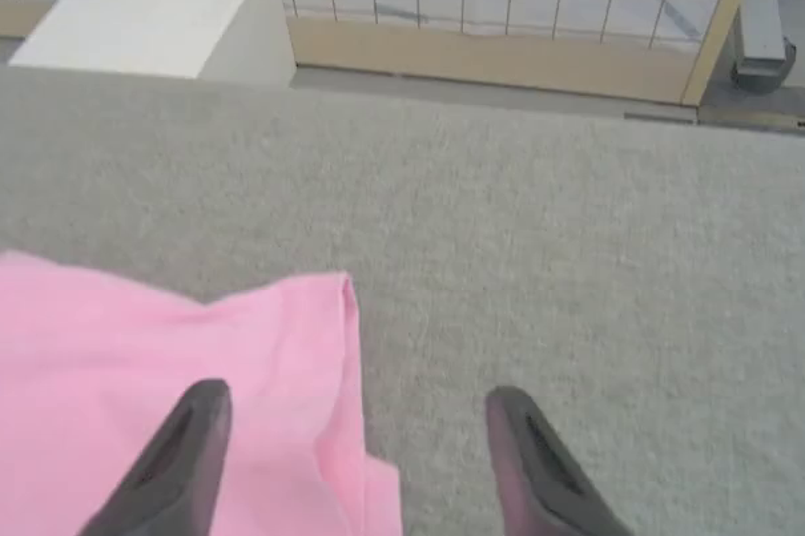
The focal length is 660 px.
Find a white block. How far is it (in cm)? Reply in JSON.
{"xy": [161, 12], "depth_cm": 67.9}
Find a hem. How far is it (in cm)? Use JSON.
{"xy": [353, 397], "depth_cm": 17.1}
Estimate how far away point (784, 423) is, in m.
0.16
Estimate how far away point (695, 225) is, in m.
0.20
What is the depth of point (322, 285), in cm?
18.9
